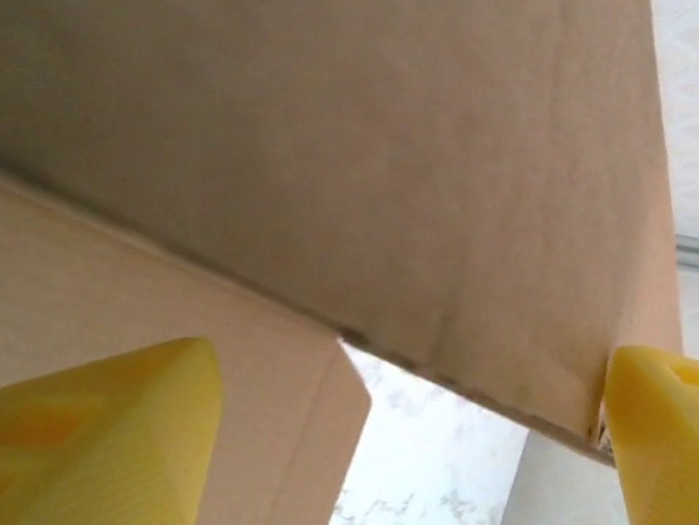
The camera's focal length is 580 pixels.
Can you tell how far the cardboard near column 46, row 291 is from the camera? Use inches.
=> 6.8 inches
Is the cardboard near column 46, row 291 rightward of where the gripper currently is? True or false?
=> False
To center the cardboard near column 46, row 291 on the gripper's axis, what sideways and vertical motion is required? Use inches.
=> Left by 4.4 inches and down by 1.5 inches
